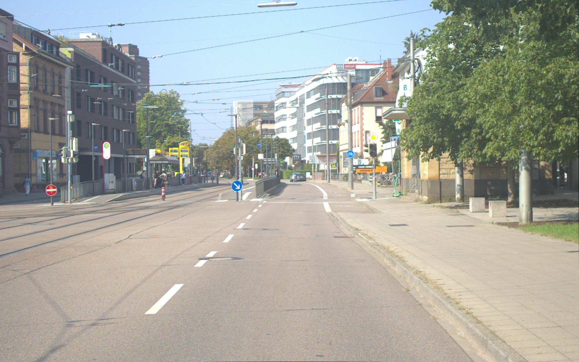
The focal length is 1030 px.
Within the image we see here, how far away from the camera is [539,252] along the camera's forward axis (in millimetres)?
17181

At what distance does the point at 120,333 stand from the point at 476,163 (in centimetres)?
3719

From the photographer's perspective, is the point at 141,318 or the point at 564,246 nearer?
the point at 141,318

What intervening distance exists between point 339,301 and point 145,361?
14.5 ft

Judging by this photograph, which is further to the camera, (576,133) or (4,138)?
(4,138)

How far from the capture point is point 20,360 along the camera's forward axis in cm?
847

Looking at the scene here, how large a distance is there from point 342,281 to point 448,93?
82.2ft

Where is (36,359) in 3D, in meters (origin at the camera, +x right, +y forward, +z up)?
(-2.07, 8.52, -1.49)

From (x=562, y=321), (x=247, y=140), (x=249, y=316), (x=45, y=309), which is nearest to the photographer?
(x=562, y=321)

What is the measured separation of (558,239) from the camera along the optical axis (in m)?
19.9

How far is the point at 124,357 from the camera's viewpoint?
8383 mm

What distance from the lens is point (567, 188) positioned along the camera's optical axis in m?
47.9

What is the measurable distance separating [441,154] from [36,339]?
31.9m

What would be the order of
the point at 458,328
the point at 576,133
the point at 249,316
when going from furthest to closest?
the point at 576,133, the point at 249,316, the point at 458,328

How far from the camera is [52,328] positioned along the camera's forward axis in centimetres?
1026

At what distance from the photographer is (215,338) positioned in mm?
9380

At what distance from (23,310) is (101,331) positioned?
2187 millimetres

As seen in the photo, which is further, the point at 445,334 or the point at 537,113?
the point at 537,113

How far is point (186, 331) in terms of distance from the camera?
32.3ft

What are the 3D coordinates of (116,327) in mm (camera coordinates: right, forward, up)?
(-1655, 9994, -1442)

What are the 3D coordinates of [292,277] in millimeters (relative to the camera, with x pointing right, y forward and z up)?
(79, 14969, -1435)

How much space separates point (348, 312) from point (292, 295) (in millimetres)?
1506

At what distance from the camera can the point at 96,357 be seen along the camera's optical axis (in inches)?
336
